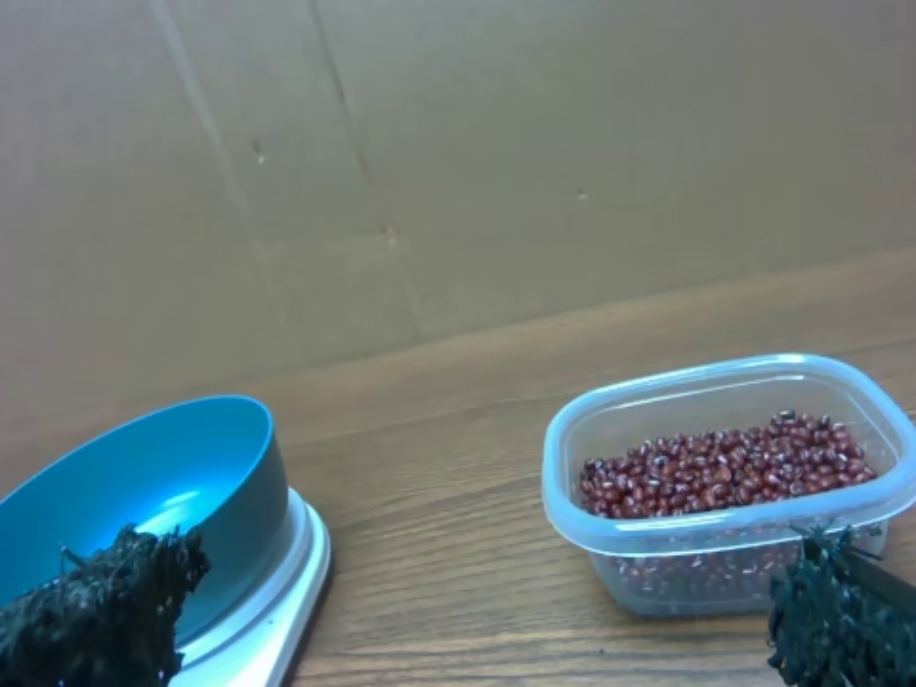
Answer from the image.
**Along the approach axis only, how far from the fingertips to the blue bowl located at (184, 468) (millimetres)? A rough figure will do. Say it as you would aloud.**
two hundred fifty-nine millimetres

**Along the approach axis only, how far from the fingertips to the white scale located at (239, 651) (millimetres)? A rough figure will do. Say it as you would aloud.**
one hundred forty-three millimetres

**lateral offset of the white scale located at (239, 651) from the gripper fingers (millimetres)? A rough figure will do. Say it as you would aloud.**
left by one hundred twenty-seven millimetres

**How far is the blue bowl located at (184, 468) laterally from where the fingertips are (millimetres)? A rough figure will do. Say it as you would aloud.**
left by two hundred three millimetres

**For the tool to point directly at the white scale located at (239, 651), does it move up or down in the camera picture?**
down

